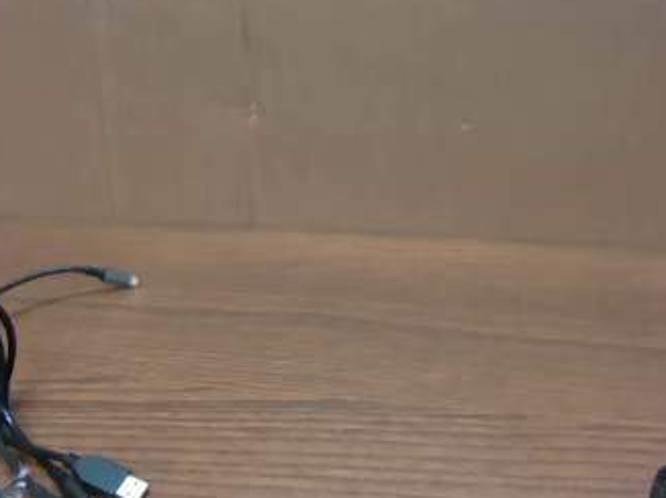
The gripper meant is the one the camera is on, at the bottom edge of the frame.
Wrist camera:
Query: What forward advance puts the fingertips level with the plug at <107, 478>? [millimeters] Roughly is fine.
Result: about 190 mm
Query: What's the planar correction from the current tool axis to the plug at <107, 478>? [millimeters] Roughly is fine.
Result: left 114 mm, then down 177 mm
